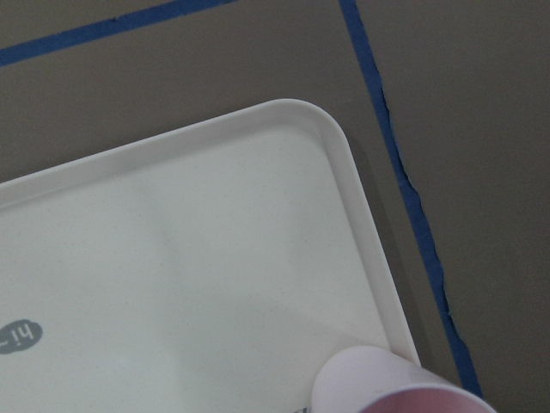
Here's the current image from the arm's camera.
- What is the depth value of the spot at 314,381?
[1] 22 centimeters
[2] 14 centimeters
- [1]
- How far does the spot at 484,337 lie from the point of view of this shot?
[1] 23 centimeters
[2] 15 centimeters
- [1]
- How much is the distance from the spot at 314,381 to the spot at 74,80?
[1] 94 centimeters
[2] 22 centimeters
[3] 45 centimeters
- [2]
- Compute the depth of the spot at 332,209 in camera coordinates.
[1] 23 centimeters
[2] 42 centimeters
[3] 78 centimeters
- [1]
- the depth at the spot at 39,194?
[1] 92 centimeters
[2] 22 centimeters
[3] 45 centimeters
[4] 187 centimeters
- [2]
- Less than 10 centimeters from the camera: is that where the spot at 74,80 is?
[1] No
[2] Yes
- [1]
